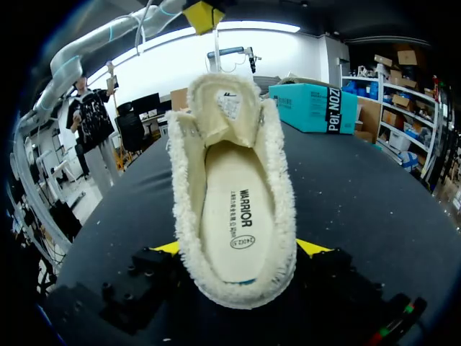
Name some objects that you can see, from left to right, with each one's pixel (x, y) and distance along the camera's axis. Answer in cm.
1. black office chair: [131, 128]; 178.1 cm
2. black computer monitor: [144, 104]; 225.1 cm
3. brown cardboard box: [178, 99]; 142.7 cm
4. teal cardboard box: [307, 107]; 35.0 cm

